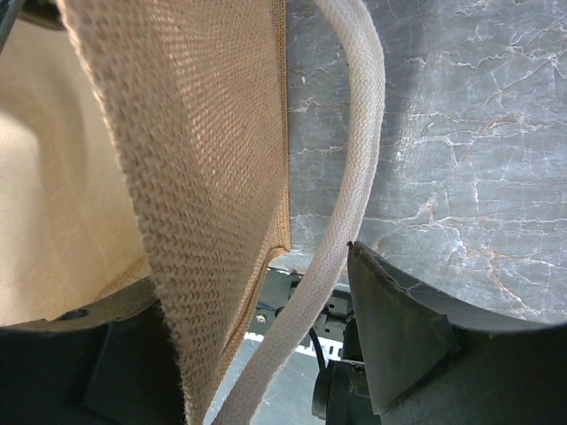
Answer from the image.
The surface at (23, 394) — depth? 4.5 centimetres from the camera.
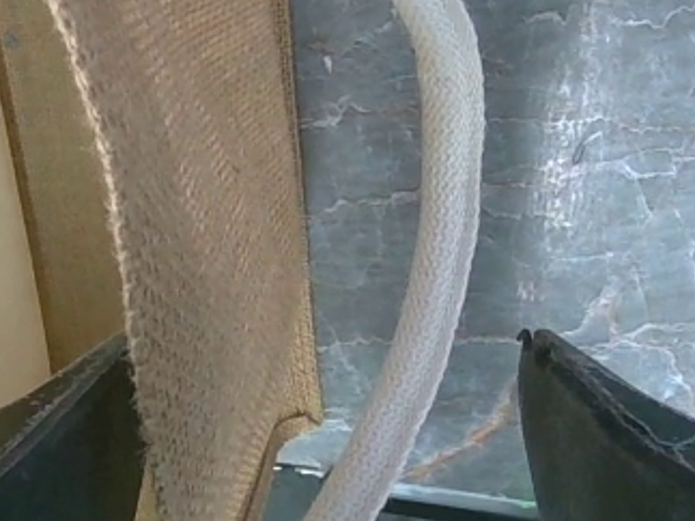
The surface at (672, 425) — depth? 10.0 centimetres from the camera.
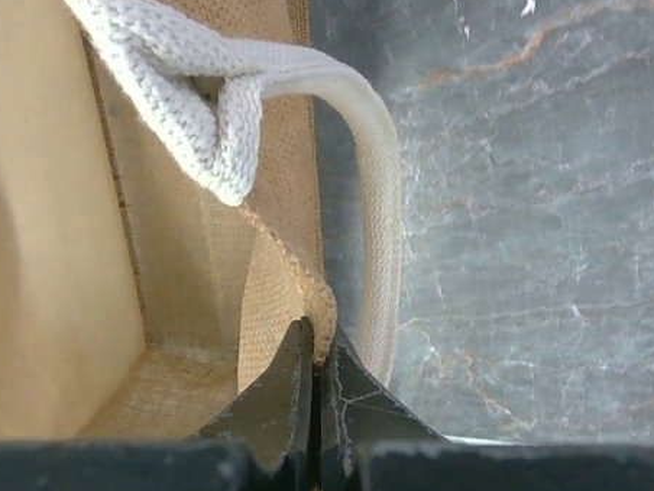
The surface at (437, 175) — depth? 38.5 centimetres from the camera.
